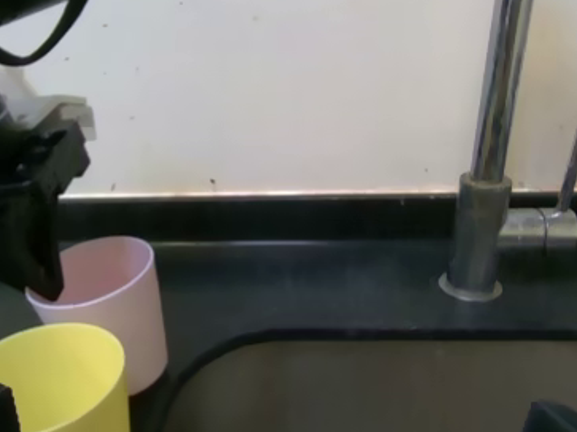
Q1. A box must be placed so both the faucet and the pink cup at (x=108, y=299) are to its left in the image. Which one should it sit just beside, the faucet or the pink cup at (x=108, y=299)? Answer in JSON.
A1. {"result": "the faucet"}

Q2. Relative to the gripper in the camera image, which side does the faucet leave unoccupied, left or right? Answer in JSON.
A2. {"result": "left"}

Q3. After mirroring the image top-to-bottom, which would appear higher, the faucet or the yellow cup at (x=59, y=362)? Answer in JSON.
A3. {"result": "the yellow cup"}

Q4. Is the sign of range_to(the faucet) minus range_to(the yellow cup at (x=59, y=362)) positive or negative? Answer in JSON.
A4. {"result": "positive"}

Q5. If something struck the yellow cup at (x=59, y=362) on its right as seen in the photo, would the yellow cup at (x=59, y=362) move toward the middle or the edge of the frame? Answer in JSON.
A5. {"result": "the edge"}

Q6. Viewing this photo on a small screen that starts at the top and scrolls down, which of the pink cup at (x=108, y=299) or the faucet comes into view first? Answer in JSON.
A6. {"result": "the faucet"}

